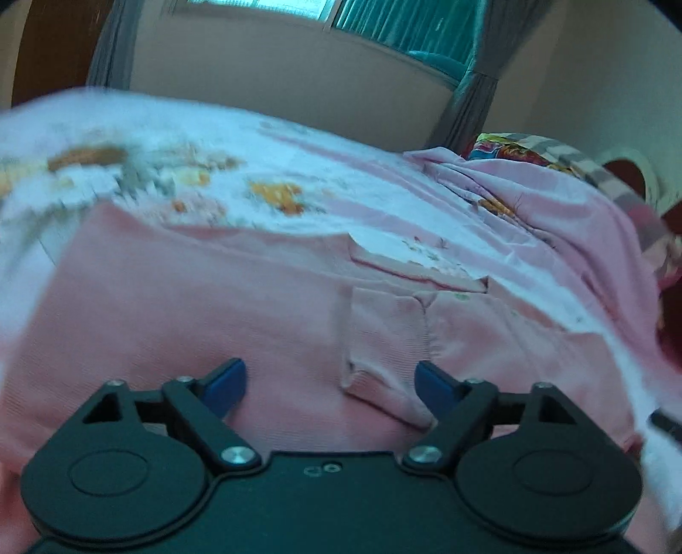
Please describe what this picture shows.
A robotic gripper is positioned in front of a partly folded pink garment lying on a bed with floral bedding, with a curtained window in the background.

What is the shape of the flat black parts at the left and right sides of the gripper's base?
Round, like discs

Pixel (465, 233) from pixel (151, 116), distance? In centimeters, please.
approximately 63.4 centimeters

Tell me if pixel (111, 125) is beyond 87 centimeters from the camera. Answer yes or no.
no

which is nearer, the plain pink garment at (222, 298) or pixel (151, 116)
the plain pink garment at (222, 298)

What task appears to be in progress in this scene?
Folding a garment on a bed

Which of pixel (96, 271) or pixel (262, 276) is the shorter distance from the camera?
pixel (96, 271)

